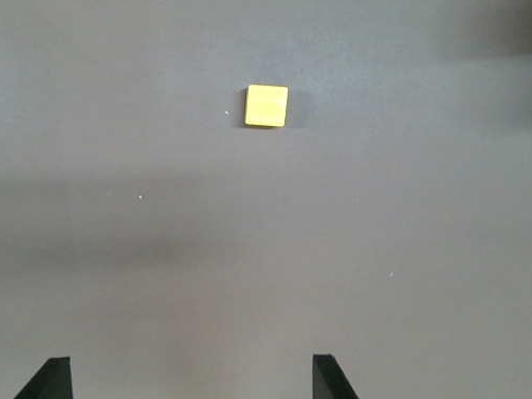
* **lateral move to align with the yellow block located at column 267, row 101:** 7.5 cm to the right.
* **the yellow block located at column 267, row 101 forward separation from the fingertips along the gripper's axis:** 38.1 cm.
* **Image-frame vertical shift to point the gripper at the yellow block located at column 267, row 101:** Up.
